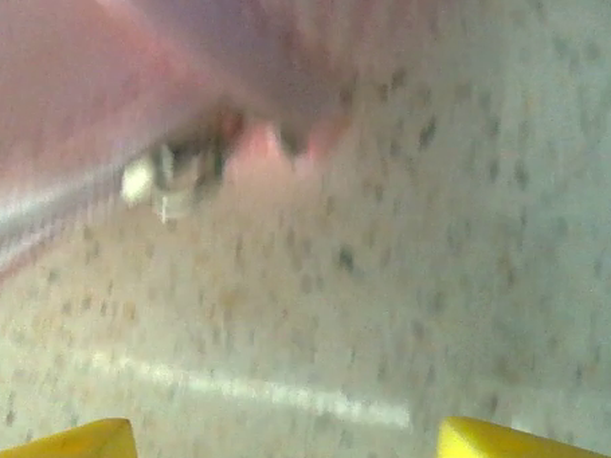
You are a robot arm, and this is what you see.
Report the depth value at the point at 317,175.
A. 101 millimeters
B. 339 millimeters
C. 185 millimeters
A
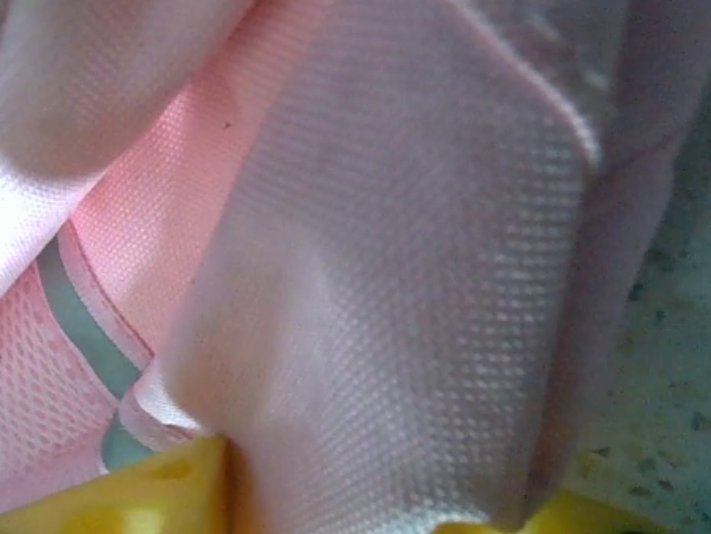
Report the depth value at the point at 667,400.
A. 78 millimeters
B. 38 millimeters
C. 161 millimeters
A
